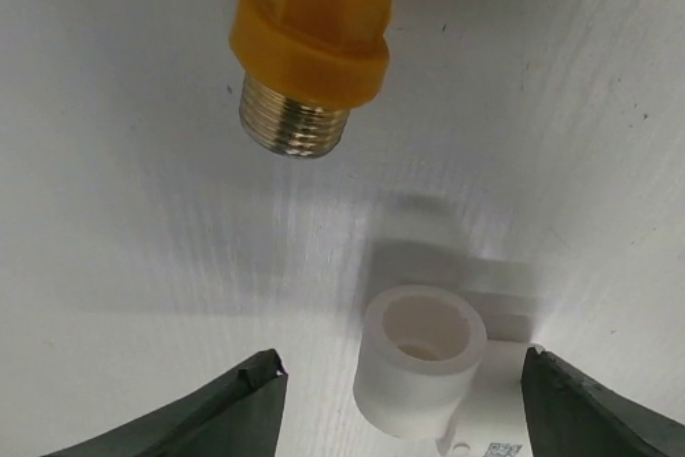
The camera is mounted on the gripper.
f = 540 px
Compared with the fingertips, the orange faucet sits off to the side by 1.4 centimeters left.
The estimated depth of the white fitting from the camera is 13.0 centimeters.
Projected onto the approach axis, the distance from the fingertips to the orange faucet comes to 0.5 centimeters.
